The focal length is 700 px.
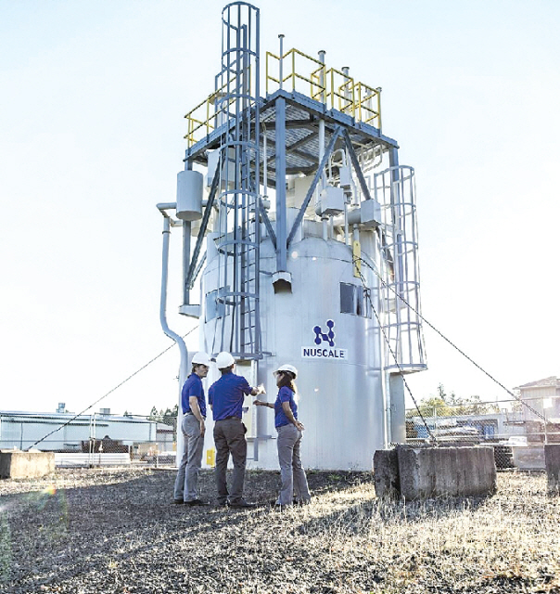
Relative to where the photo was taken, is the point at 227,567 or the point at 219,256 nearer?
the point at 227,567

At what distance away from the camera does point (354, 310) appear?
16328 mm

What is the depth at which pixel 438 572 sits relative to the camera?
4.74 metres

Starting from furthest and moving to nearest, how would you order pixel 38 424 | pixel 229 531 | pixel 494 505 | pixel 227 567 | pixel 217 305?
pixel 38 424 → pixel 217 305 → pixel 494 505 → pixel 229 531 → pixel 227 567

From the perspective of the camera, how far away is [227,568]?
500cm

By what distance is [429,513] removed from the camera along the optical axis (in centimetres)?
761

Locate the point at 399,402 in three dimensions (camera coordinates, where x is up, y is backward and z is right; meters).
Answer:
(-2.67, -17.67, 3.02)

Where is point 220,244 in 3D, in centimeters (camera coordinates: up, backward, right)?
(116, -1541, -132)

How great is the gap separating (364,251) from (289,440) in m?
9.59

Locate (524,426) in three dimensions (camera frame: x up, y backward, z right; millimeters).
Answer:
(-4159, -22422, 7856)

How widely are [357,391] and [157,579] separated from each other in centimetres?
1141

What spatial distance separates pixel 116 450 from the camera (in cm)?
3562

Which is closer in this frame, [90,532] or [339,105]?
[90,532]

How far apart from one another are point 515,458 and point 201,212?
977 cm

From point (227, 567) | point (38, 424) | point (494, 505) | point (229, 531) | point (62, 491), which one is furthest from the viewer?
point (38, 424)

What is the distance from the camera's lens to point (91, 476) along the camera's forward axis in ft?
50.5

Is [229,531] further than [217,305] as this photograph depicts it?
No

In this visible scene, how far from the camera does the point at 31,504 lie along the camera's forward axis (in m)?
9.41

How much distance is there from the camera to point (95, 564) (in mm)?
5254

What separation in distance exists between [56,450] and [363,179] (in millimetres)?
26600

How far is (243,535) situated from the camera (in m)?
6.31

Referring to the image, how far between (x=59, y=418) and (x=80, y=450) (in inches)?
85.0

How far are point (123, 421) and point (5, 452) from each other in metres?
28.8
